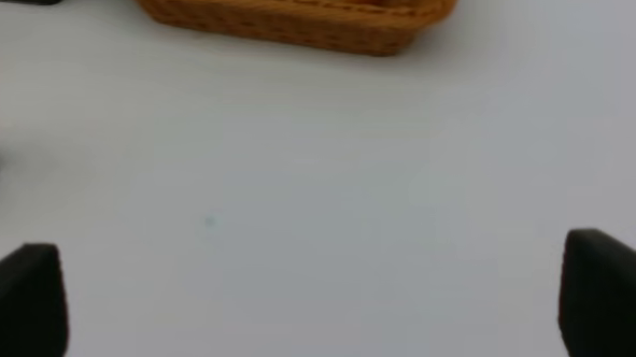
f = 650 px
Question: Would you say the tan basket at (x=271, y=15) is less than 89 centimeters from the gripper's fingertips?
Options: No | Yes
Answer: Yes

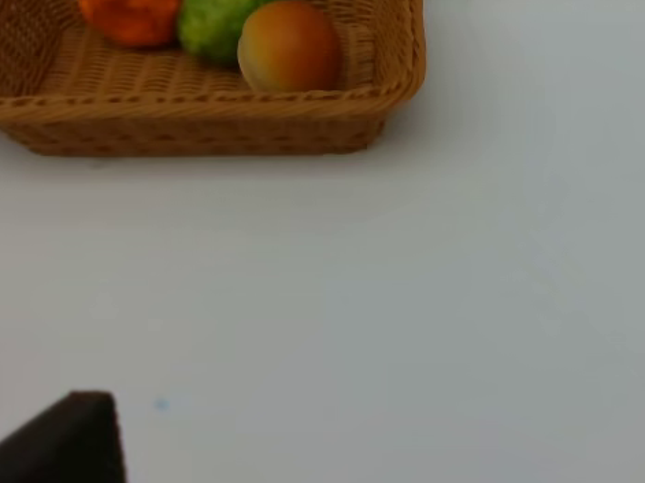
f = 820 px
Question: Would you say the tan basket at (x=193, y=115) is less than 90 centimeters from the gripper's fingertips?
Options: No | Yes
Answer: Yes

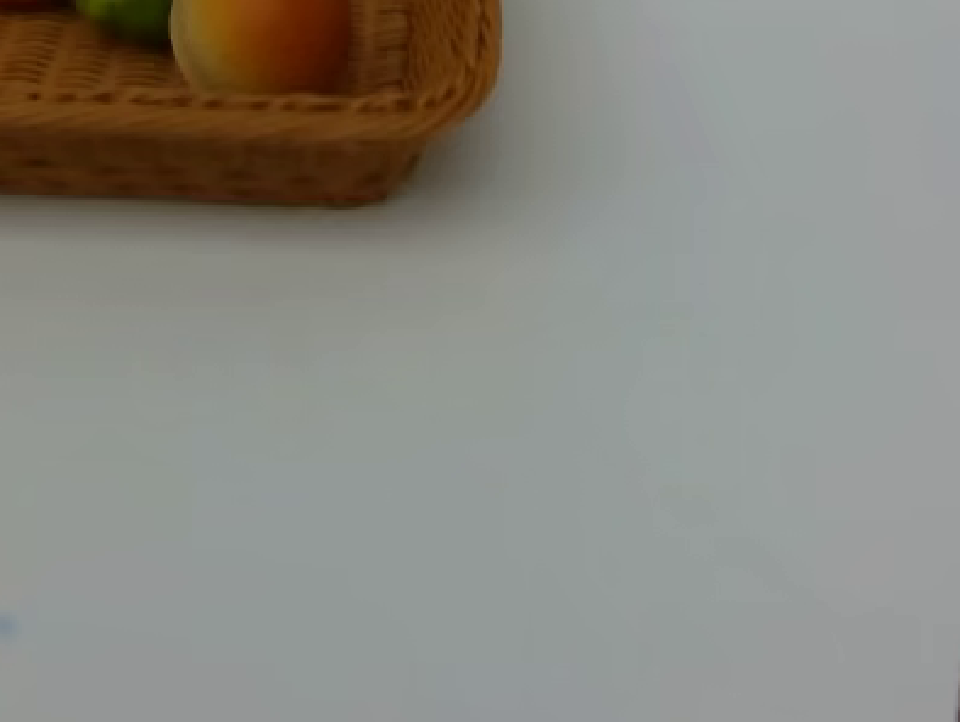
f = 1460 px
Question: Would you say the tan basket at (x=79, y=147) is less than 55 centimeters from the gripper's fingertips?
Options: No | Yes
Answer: Yes

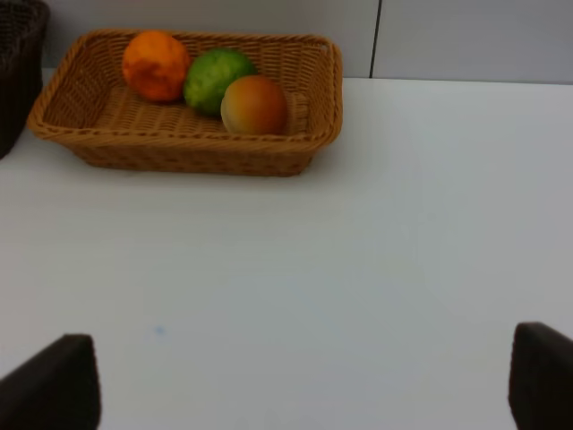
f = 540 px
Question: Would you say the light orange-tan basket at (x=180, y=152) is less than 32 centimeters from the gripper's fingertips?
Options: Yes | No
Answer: No

